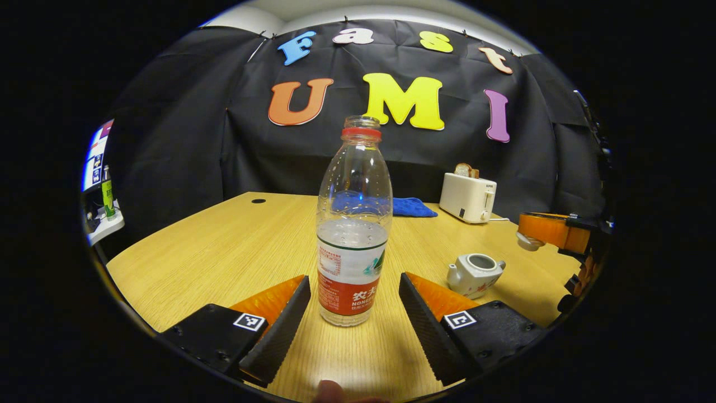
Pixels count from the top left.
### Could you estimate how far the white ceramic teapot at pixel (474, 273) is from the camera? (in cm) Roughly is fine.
16 cm

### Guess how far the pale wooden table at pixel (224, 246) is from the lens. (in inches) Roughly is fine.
10 in

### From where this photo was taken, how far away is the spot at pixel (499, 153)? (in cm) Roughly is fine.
58 cm

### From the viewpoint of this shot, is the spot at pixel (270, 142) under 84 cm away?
Yes

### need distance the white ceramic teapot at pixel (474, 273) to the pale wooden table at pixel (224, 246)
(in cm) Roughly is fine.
38 cm

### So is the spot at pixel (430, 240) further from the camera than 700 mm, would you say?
No

